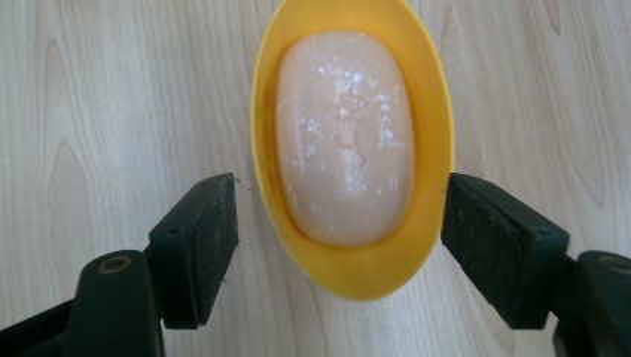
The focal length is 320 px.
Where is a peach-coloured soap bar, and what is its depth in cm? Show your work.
Location: (346, 134)
Edges: (276, 143), (412, 134)
Size in the image = √((412 − 276)² + (143 − 134)²) = 136 px
True size ≈ 5.3 cm
Depth = focal length × true size ÷ size in the image = 320 × 5.3 ÷ 136 = 12.5 cm
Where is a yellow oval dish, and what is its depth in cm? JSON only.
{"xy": [353, 253], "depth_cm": 13.0}
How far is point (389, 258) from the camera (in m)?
0.126
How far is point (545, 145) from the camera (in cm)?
17.0
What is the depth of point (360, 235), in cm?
12.7
